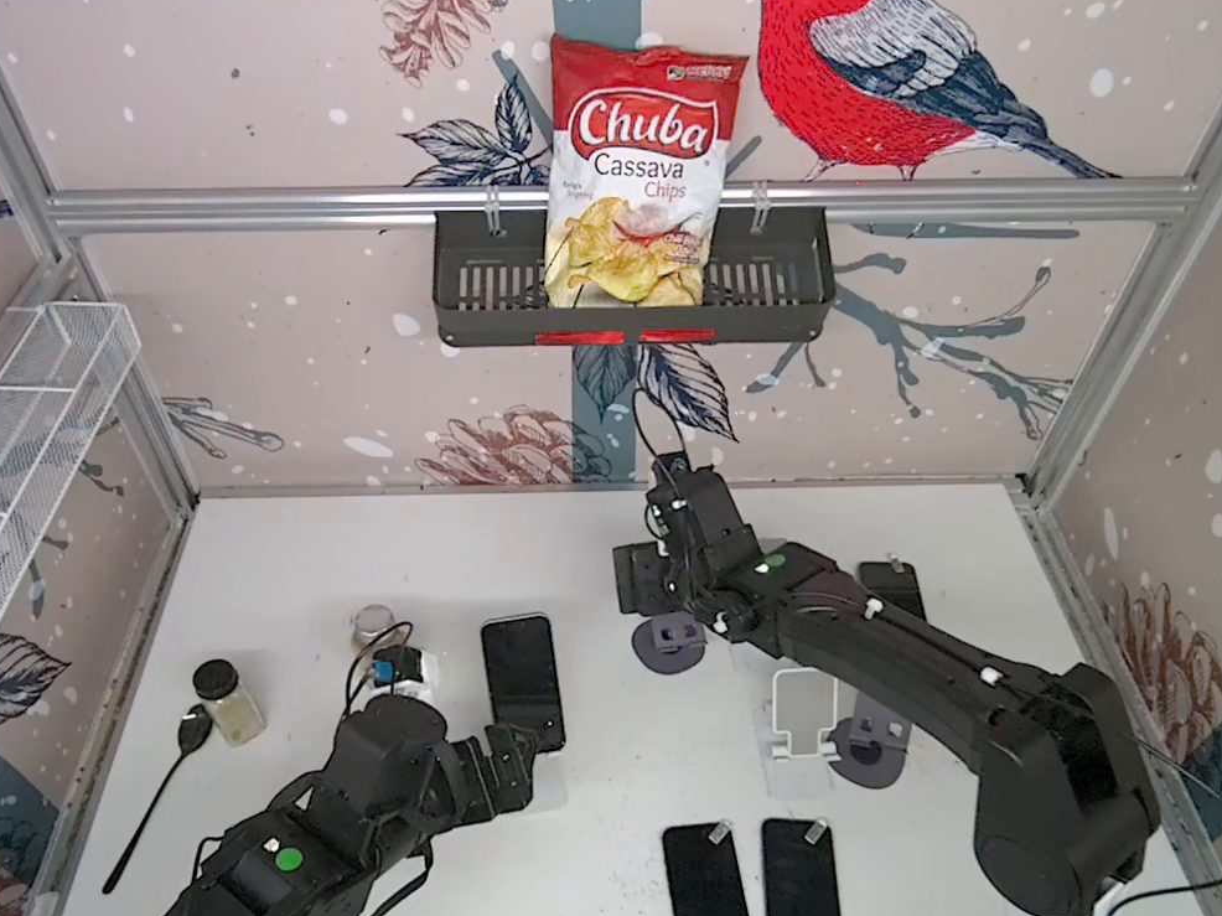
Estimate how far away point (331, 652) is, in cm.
106.5
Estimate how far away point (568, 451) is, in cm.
124.4
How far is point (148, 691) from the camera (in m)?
1.052
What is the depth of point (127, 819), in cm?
93.6
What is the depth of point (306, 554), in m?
1.181
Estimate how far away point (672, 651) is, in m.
1.014
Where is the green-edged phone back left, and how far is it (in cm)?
(522, 667), 89.9 cm
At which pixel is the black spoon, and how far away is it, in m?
(195, 725), 0.994 m
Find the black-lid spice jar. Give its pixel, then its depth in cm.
(236, 715), 94.3 cm
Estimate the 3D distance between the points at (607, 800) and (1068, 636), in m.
0.599
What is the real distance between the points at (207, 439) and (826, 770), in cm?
89.0
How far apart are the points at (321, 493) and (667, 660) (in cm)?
55.2
